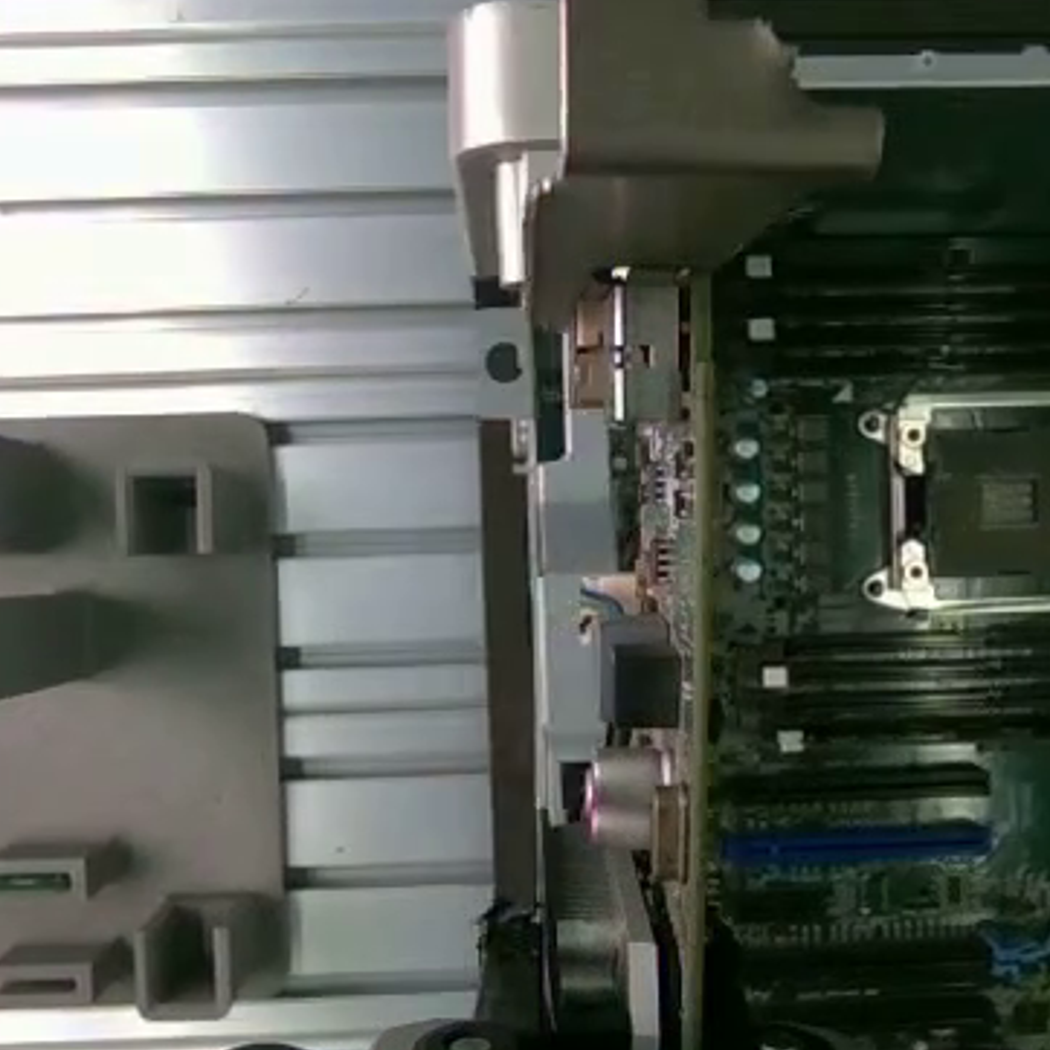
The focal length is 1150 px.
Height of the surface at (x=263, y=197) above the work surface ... 0 cm
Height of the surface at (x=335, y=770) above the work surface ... 0 cm
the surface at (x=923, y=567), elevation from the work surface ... 2 cm
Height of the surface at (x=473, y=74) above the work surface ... 16 cm
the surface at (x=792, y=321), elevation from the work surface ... 2 cm
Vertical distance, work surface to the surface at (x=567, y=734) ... 17 cm
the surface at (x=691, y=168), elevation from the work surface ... 31 cm
